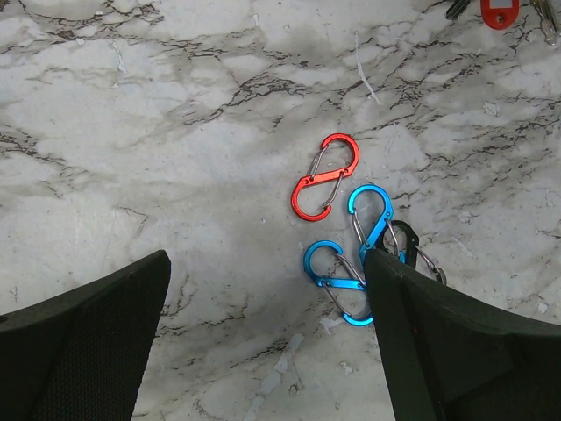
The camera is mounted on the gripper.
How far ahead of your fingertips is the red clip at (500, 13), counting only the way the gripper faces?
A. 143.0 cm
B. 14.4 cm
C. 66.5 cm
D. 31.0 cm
B
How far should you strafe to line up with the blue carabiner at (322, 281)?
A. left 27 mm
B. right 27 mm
B
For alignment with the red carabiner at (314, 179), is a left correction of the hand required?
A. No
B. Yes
A
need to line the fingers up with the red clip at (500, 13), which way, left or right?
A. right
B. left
A
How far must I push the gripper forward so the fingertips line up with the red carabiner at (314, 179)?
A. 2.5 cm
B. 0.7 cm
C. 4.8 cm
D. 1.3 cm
C
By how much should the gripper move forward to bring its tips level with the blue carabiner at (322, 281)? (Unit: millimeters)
6 mm
